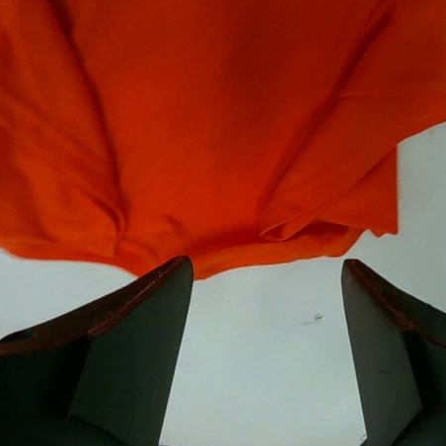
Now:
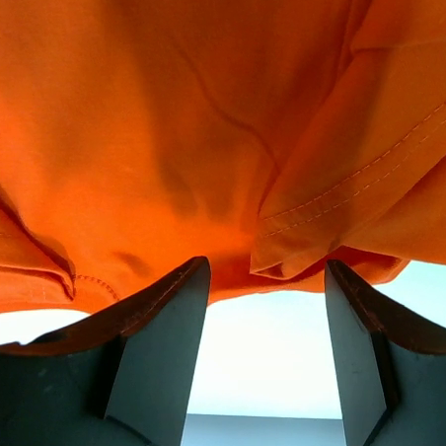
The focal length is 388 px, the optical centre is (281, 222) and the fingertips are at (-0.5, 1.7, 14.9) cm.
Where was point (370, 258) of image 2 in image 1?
[332, 228]
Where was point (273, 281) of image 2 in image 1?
[273, 241]
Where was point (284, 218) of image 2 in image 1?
[291, 191]
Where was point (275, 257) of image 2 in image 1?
[281, 218]
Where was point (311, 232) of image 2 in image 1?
[305, 201]
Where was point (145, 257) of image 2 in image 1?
[185, 220]
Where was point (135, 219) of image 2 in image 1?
[189, 188]
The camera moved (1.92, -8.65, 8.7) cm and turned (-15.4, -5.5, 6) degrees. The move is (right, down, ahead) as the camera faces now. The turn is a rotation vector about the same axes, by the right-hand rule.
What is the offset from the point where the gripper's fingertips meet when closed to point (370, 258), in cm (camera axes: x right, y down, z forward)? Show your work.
Same point in image 1: (332, 228)
Lens distortion: small
With the camera's turn undone = (332, 228) rotated by (15.4, 5.5, -6) degrees = (368, 113)
Parallax in y = 113 - 258 = -145 px
Pixels from centre = 113 - 222 = -109 px
Depth = (focal length × move down - pixels from centre × move ahead) / parallax = (388 × (-8.65) - (-109) × 8.7) / (-145) = (-3356.2 - (-948.3)) / (-145) = -2407.9 / (-145) = 16.6 cm
Right of the camera = (x - centre x) × depth / focal length = (370 - 281) × 16.6 / 388 = 3.8 cm
Down from the camera = (y - centre y) × depth / focal length = (258 - 222) × 16.6 / 388 = 1.5 cm
Offset = (right, down, depth) - fingertips = (3.8, 1.5, 16.6) - (-0.5, 1.7, 14.9) = (4.3, -0.2, 1.7) cm
Between the fingers? maybe
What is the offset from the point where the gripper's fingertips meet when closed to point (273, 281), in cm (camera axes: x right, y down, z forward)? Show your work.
Same point in image 1: (273, 241)
Lens distortion: small
With the camera's turn undone = (273, 241) rotated by (15.4, 5.5, -6) degrees = (307, 134)
Parallax in y = 134 - 281 = -147 px
Pixels from centre = 134 - 222 = -88 px
Depth = (focal length × move down - pixels from centre × move ahead) / parallax = (388 × (-8.65) - (-88) × 8.7) / (-147) = (-3356.2 - (-765.6)) / (-147) = -2590.6 / (-147) = 17.6 cm
Right of the camera = (x - centre x) × depth / focal length = (273 - 281) × 17.6 / 388 = -0.4 cm
Down from the camera = (y - centre y) × depth / focal length = (281 - 222) × 17.6 / 388 = 2.7 cm
Offset = (right, down, depth) - fingertips = (-0.4, 2.7, 17.6) - (-0.5, 1.7, 14.9) = (0.1, 1.0, 2.7) cm
Between the fingers? no
